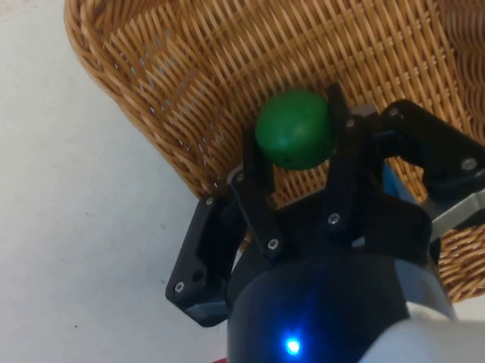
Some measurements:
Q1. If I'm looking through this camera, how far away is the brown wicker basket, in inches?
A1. 10 inches

